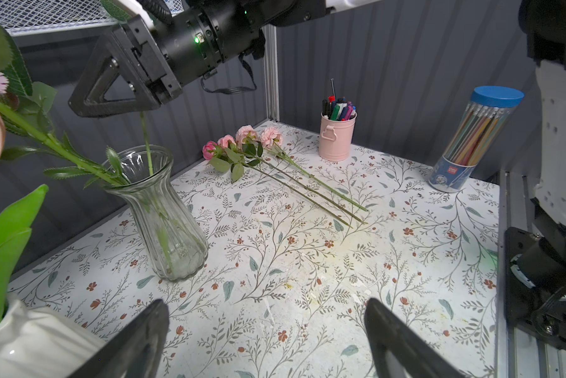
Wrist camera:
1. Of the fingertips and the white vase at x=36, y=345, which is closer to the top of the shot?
the fingertips
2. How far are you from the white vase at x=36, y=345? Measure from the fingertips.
250 millimetres
